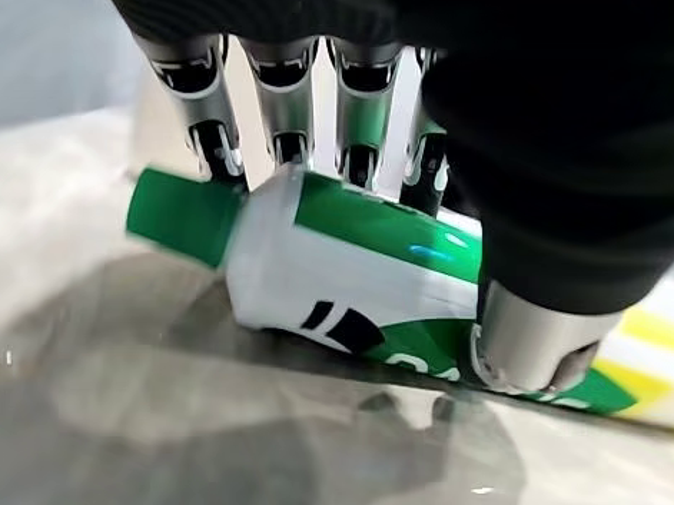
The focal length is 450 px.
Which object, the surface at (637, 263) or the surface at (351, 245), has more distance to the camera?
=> surface at (351, 245)
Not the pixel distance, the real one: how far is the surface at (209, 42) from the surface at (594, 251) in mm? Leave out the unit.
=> 108
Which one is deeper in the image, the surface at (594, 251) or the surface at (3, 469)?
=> surface at (3, 469)
